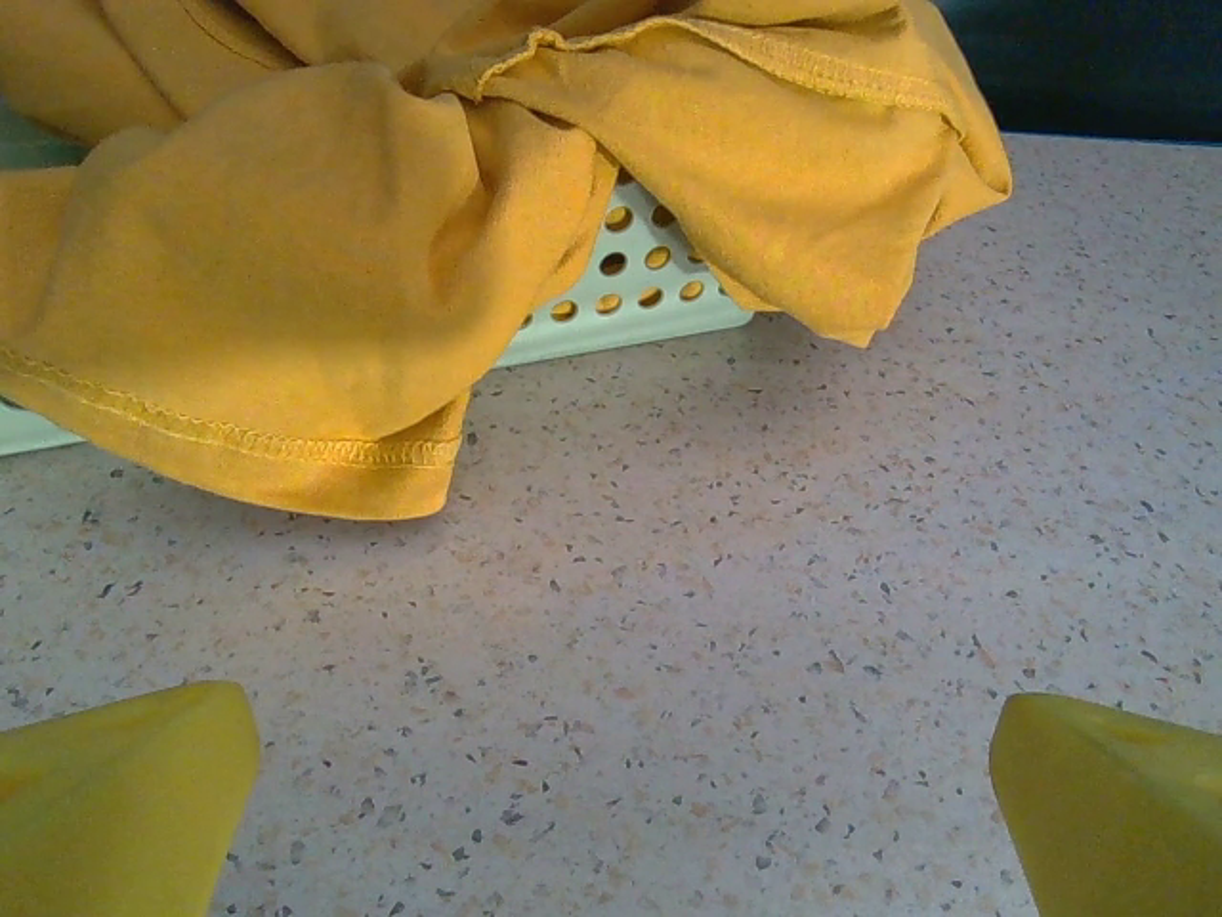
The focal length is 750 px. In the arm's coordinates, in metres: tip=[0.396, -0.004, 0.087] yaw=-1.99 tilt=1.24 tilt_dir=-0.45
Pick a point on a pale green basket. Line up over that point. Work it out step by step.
Pale green basket: at (631, 287)
Spot straight below the gripper: (584, 890)
Error right in the image ≈ 0.006 m
Error up in the image ≈ 0.160 m
Image right, in the arm's axes = (cos(yaw), sin(yaw)) = (cos(-1.99), sin(-1.99)) = (-0.407, -0.913)
Image up, in the arm's axes = (-sin(yaw), cos(yaw)) = (0.913, -0.407)
Move = error right × image right + error up × image up = 0.006 × (-0.407, -0.913) + 0.160 × (0.913, -0.407) = (0.144, -0.071) m
Target = tip + move = (0.396, -0.004) + (0.144, -0.071) = (0.540, -0.075) m
Length of the move = √(0.144² + (-0.071)²) = 0.161 m
Already lined up (within 0.02 m)? 0.161 ≥ 0.02, so no
